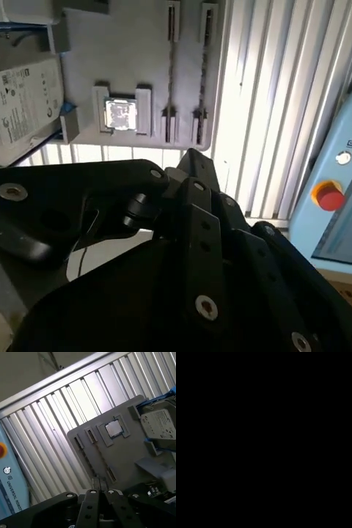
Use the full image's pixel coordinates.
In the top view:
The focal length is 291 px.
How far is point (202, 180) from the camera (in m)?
0.131
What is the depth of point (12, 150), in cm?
23.9
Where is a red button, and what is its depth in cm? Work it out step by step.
Location: (328, 196)
Edge pixels: (320, 189), (340, 208)
Apparent span = √((340 - 320)² + (208 - 189)²) = 28 px
True span ≈ 3.3 cm
Depth = focal length · true span / apparent span = 291 · 3.3 / 28 = 34.3 cm
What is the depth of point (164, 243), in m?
0.087
